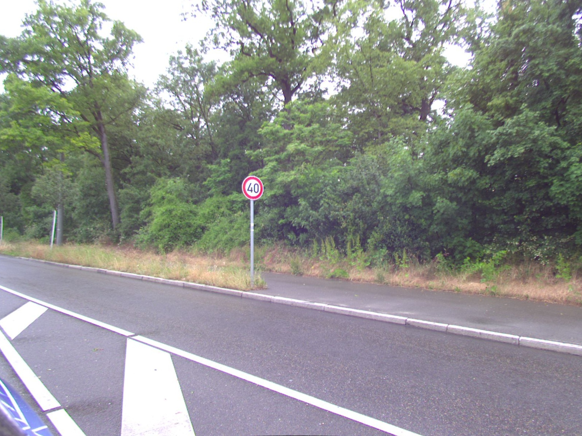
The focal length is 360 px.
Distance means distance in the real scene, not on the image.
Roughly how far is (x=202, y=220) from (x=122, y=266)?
835cm

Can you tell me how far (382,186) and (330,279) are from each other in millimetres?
3494

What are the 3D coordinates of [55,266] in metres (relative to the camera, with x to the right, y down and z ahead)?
(-10.11, 2.04, 15.76)

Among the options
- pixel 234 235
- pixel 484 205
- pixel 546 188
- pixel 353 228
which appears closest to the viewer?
pixel 546 188

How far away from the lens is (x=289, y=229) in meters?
15.8

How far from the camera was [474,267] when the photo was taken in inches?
409

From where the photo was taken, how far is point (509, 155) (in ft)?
30.2

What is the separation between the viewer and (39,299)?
790 centimetres

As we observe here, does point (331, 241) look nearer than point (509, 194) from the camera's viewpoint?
No

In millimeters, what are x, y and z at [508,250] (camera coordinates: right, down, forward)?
(6702, 988, 11035)

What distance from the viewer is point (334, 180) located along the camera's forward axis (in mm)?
14596

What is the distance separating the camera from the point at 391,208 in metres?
12.8

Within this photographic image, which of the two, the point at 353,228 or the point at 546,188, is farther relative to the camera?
the point at 353,228

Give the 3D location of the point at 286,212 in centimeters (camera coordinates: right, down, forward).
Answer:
(-17, -21, 1538)

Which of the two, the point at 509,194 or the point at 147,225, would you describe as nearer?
the point at 509,194

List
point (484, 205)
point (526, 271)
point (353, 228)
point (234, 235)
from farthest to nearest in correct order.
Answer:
point (234, 235)
point (353, 228)
point (484, 205)
point (526, 271)

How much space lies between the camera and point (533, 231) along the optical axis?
1064 centimetres

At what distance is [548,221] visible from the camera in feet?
32.5

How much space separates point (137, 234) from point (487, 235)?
20.4 meters

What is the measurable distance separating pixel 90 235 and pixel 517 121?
30381 mm

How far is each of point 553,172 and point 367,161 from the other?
651 centimetres

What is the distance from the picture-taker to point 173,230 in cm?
2068

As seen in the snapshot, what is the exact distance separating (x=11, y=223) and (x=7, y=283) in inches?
1852
